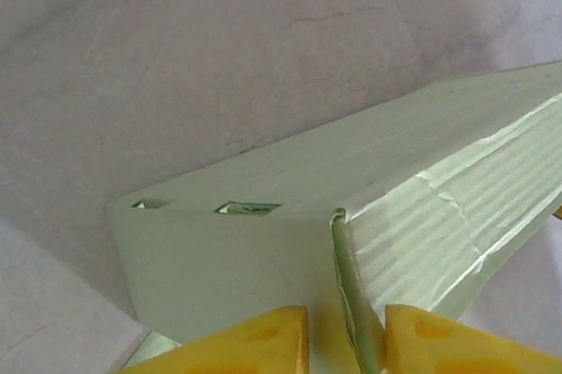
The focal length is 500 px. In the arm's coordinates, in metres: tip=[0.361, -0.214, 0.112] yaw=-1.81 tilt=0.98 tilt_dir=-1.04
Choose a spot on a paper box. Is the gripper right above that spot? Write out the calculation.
Paper box: pixel (399, 202)
Where the gripper would land: (344, 333)
Error right in the image ≈ 0.007 m
Error up in the image ≈ 0.024 m
Image right, in the arm's axes = (cos(yaw), sin(yaw)) = (cos(-1.81), sin(-1.81)) = (-0.237, -0.972)
Image up, in the arm's axes = (-sin(yaw), cos(yaw)) = (0.972, -0.237)
Move = error right × image right + error up × image up = 0.007 × (-0.237, -0.972) + 0.024 × (0.972, -0.237) = (0.022, -0.012) m
Target = tip + move = (0.361, -0.214) + (0.022, -0.012) = (0.383, -0.226) m
Distance to move = √(0.022² + (-0.012)²) = 0.025 m
Lined up (within 0.02 m)? 0.025 ≥ 0.02, so no
